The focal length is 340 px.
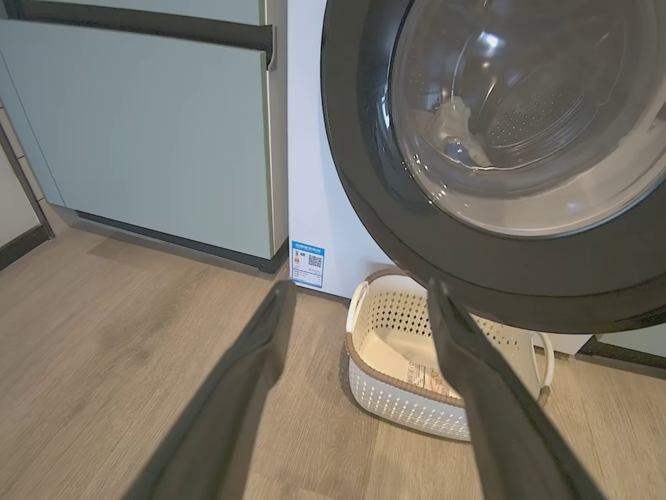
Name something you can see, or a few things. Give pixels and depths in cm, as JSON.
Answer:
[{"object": "clothes", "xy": [458, 136], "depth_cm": 45.2}]

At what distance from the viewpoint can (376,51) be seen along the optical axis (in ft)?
1.306

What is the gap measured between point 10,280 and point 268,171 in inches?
25.55

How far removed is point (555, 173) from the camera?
42.9 cm

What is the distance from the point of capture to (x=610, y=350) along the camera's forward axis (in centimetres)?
59.5

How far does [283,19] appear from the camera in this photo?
17.49 inches

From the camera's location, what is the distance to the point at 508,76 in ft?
1.283

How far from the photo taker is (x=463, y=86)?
1.368 ft

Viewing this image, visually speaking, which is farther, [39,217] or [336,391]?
[39,217]

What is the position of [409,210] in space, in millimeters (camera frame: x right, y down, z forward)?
(110, -57, 476)

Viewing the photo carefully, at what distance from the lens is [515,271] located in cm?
39.2

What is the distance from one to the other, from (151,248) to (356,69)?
690 mm

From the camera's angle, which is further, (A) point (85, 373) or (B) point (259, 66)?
(A) point (85, 373)

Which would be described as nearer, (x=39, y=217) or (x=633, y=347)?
(x=633, y=347)

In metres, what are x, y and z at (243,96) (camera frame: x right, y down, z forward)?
(-0.131, -0.225, 0.503)

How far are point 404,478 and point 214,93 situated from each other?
0.627 m

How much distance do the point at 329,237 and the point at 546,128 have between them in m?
0.378

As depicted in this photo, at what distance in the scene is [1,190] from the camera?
0.736 meters
